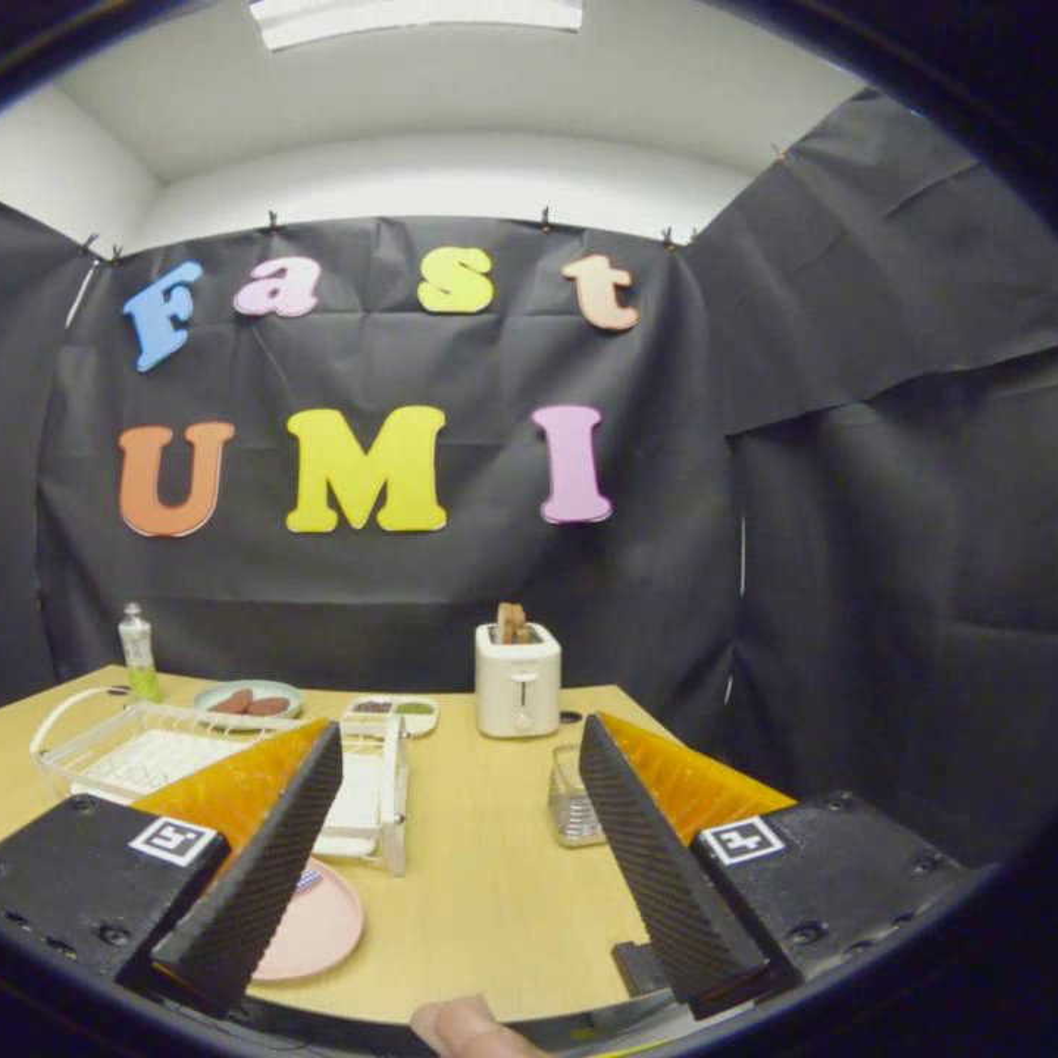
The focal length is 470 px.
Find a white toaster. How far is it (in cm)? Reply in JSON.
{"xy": [519, 679], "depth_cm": 64.8}
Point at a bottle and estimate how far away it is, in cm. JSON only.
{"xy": [140, 651], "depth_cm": 66.4}
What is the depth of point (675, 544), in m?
1.017
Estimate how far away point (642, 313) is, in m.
1.032
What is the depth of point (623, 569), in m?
1.024
